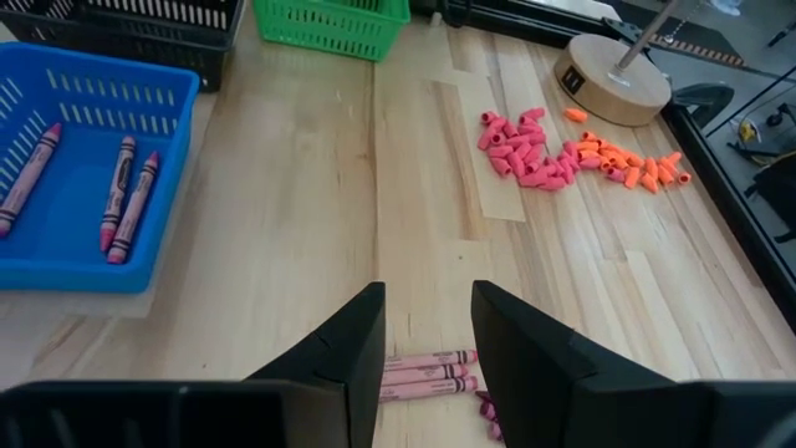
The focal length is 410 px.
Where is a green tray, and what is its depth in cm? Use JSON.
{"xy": [346, 26], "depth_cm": 38.9}
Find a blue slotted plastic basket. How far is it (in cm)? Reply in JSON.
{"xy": [115, 98], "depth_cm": 27.6}
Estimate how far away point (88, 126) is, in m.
0.287
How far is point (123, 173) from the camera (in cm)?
26.9
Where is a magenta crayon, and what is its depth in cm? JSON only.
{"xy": [23, 186], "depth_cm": 24.7}
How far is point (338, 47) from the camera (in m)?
0.409
